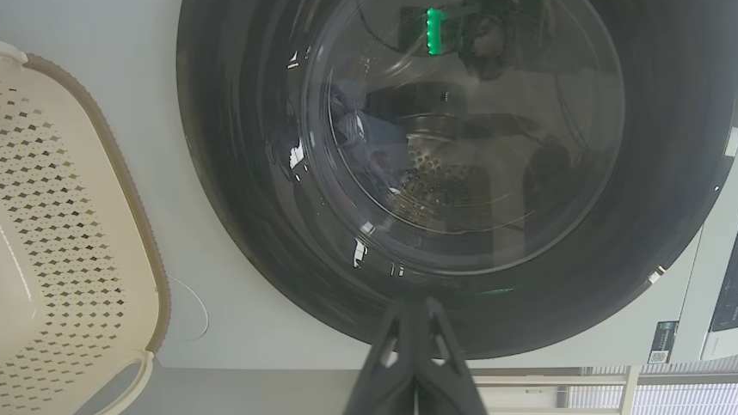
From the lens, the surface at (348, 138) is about 440 millimeters away.
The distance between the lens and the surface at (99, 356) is 446 millimeters.
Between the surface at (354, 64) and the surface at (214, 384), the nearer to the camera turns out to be the surface at (354, 64).
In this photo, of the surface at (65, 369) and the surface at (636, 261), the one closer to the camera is the surface at (636, 261).
